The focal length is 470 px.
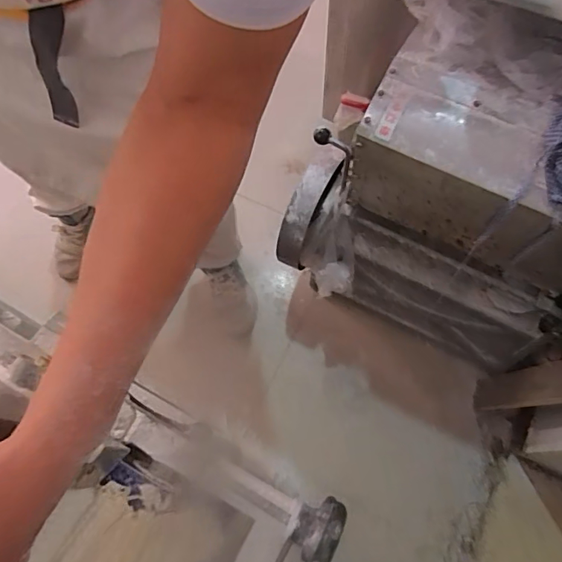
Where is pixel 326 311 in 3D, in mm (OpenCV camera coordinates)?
(133, 82, 1305)

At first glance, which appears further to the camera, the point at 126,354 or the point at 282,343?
the point at 282,343

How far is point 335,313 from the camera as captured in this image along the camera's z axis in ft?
4.277

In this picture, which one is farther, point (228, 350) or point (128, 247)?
point (228, 350)

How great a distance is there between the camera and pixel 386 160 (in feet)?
2.385

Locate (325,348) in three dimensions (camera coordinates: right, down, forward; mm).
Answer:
(125, 180, 1276)

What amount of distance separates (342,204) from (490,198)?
1.119 feet

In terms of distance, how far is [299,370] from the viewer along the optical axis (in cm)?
126.6

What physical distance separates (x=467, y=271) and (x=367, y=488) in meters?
0.597

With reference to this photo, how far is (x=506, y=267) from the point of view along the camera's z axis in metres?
0.824

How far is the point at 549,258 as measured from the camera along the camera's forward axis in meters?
0.729

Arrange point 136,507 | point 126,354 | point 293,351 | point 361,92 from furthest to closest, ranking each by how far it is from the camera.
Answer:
point 293,351 > point 361,92 > point 136,507 > point 126,354

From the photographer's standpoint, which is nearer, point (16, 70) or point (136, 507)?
point (136, 507)

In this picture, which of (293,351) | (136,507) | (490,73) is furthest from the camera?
(293,351)

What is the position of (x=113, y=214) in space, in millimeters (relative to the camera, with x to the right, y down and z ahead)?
(-110, -45, 318)

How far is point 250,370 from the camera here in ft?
4.322

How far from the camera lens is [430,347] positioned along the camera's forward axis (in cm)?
125.5

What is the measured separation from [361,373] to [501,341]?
370mm

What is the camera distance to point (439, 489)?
1.156m

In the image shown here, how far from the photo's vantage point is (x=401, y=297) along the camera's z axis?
110.9 centimetres

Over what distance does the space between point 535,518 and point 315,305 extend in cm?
72.8

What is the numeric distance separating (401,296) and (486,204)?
44.0 cm

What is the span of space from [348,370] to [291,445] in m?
0.237
